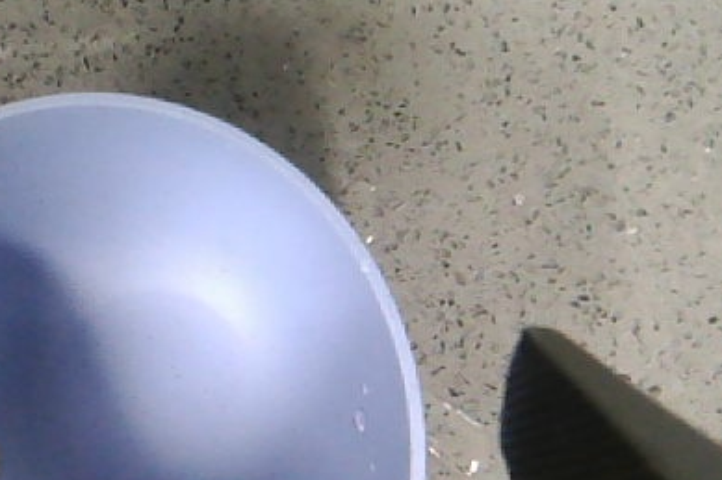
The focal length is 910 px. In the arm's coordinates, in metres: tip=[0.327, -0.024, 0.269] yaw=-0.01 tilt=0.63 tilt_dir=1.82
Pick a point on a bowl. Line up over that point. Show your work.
Bowl: at (180, 323)
Going straight down, the gripper lands at: (335, 392)
Error right in the picture ≈ -0.045 m
Error up in the picture ≈ 0.020 m
Picture right, in the arm's axes = (cos(yaw), sin(yaw)) = (cos(-0.01), sin(-0.01)) = (1.000, -0.010)
Picture up, in the arm's axes = (-sin(yaw), cos(yaw)) = (0.010, 1.000)
Move = error right × picture right + error up × picture up = -0.045 × (1.000, -0.010) + 0.020 × (0.010, 1.000) = (-0.045, 0.020) m
New position = tip + move = (0.327, -0.024) + (-0.045, 0.020) = (0.282, -0.004) m
Distance to move = √((-0.045)² + 0.020²) = 0.049 m
Lined up to begin with (within 0.02 m)? 0.049 ≥ 0.02, so no
